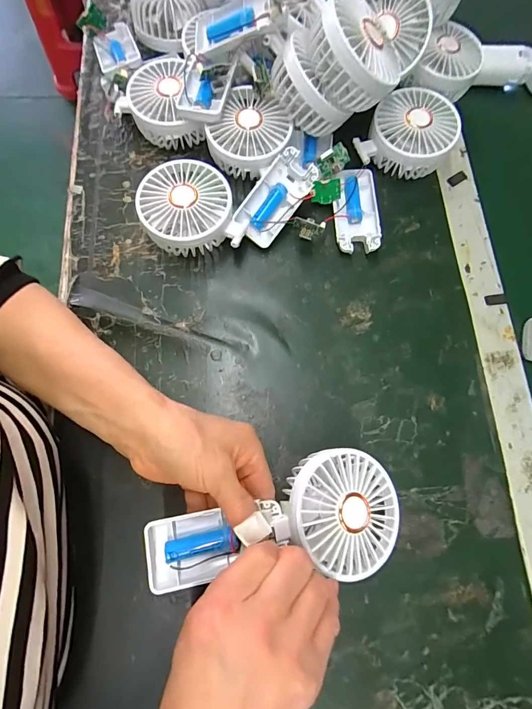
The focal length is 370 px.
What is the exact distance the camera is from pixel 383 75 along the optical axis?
314 mm

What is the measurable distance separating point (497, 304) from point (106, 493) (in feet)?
1.323

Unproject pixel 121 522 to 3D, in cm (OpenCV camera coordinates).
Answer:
(-11.9, 13.9, 30.2)

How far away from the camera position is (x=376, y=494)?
27.3 centimetres

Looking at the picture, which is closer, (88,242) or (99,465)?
(99,465)

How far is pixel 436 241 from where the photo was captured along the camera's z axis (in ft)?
1.262

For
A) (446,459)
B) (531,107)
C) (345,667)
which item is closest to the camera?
(345,667)

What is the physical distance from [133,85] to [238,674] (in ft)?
1.621

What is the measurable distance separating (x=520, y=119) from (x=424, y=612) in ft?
1.961

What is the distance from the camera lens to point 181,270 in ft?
1.192

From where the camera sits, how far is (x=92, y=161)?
401 mm

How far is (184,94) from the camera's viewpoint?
356 mm

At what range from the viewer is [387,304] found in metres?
0.363

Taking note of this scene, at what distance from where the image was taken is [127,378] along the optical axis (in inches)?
9.68

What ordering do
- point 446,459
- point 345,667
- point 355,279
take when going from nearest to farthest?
point 345,667 < point 446,459 < point 355,279

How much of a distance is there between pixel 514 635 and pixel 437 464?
0.139m

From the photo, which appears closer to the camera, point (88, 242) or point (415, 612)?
point (415, 612)

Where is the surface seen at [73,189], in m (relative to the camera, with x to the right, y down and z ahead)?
(-0.205, -0.176, 0.389)

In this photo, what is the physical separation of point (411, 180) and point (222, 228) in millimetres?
220

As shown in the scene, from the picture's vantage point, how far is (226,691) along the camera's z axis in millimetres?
169

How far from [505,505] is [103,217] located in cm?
46.8

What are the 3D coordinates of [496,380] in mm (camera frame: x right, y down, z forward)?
(217, 25, 345)

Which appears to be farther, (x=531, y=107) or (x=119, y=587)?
(x=531, y=107)
